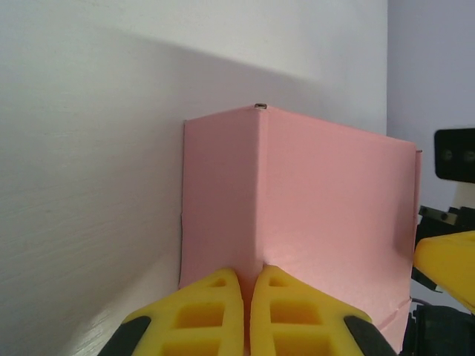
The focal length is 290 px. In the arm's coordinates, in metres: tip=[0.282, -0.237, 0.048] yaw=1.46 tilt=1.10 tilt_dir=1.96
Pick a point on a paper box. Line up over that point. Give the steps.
Paper box: at (334, 200)
Going straight down, the gripper lands at: (167, 268)
Gap right in the image ≈ 0.045 m
Gap up in the image ≈ 0.025 m
Image right, in the arm's axes = (cos(yaw), sin(yaw)) = (cos(1.46), sin(1.46)) = (0.111, 0.994)
Image up, in the arm's axes = (-sin(yaw), cos(yaw)) = (-0.994, 0.111)
Move = gap right × image right + gap up × image up = 0.045 × (0.111, 0.994) + 0.025 × (-0.994, 0.111) = (-0.020, 0.048) m
Target = tip + move = (0.282, -0.237) + (-0.020, 0.048) = (0.262, -0.189) m
Distance to move = √((-0.020)² + 0.048²) = 0.052 m
Lined up to begin with (within 0.02 m)? 0.052 ≥ 0.02, so no
